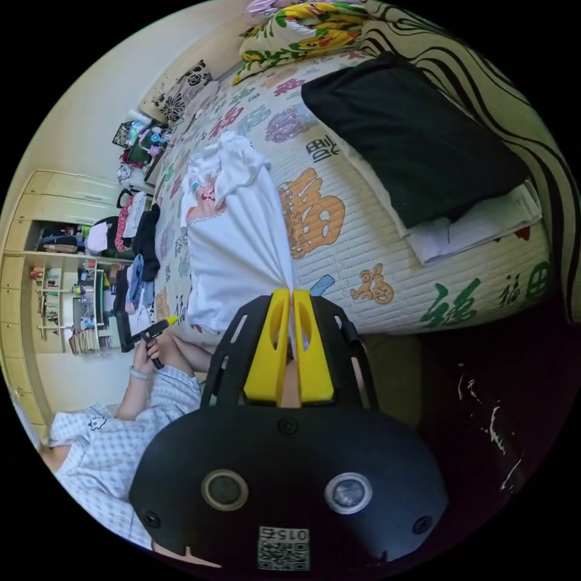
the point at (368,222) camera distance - 23.5cm
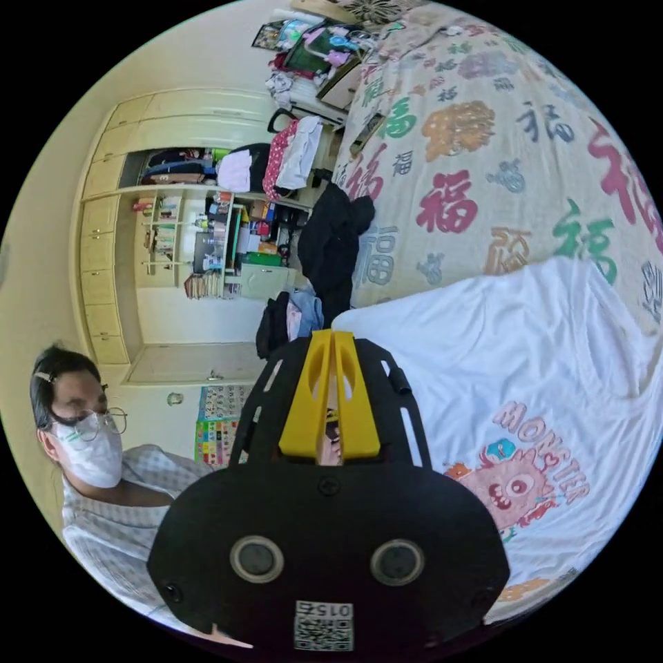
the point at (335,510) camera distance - 3.8cm
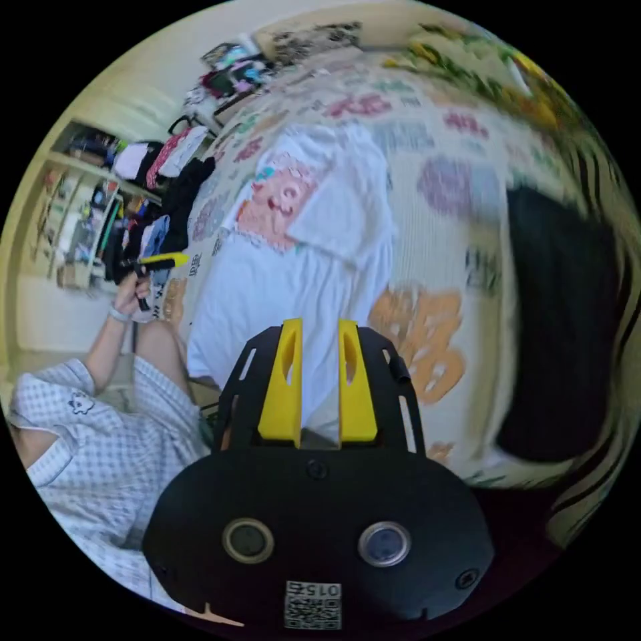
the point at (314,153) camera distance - 35.3cm
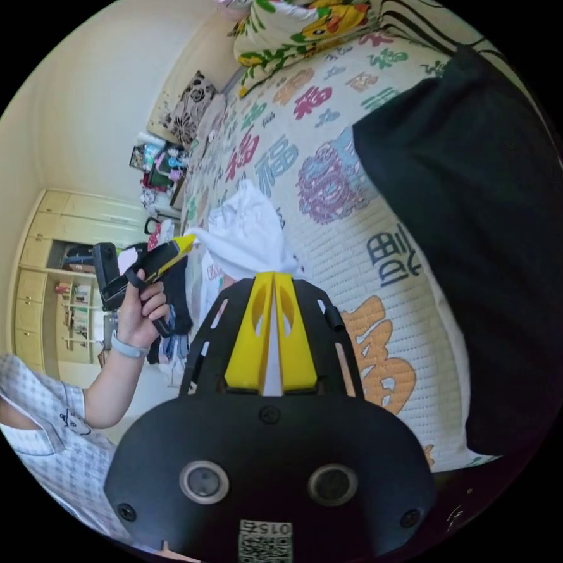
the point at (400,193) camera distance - 13.7cm
